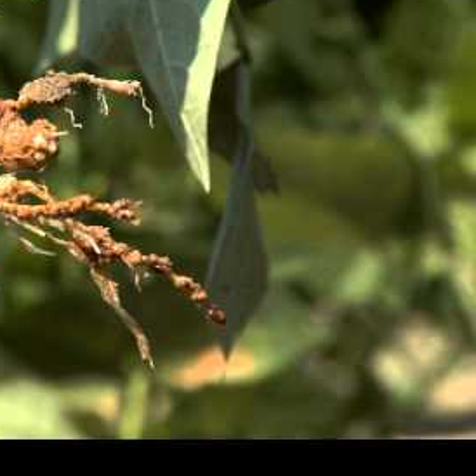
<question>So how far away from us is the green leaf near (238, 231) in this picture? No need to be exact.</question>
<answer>roughly 49 centimetres</answer>
